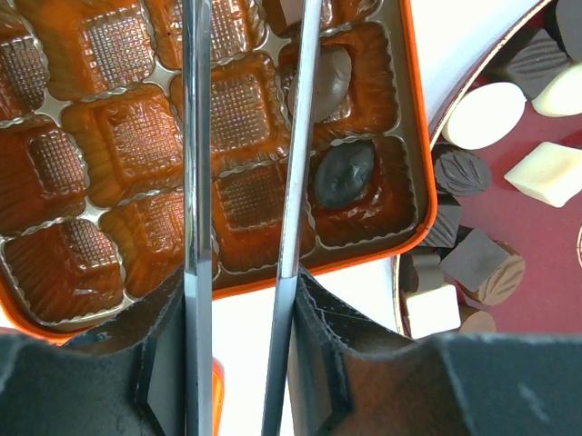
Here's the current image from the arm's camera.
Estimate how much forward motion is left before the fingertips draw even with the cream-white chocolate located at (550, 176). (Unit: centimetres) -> 5.4
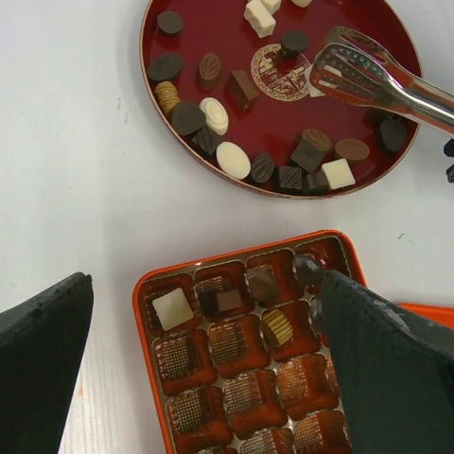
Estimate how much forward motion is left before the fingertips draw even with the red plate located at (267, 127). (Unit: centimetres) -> 26.0
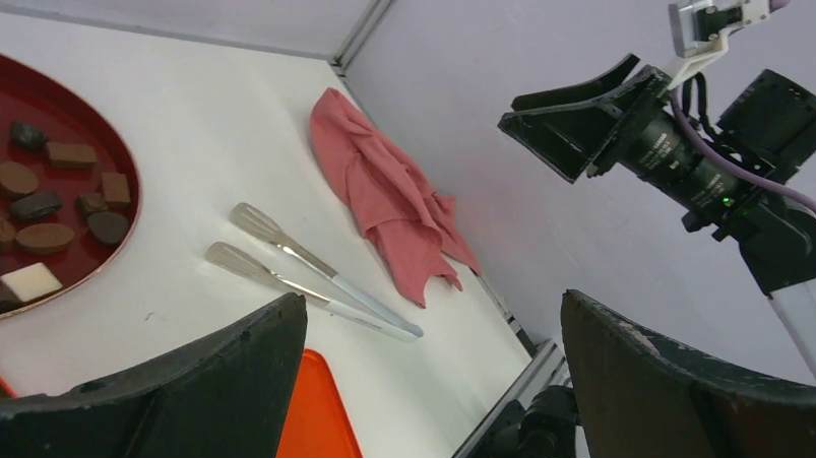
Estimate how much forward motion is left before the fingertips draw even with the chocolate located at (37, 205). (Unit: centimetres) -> 18.9
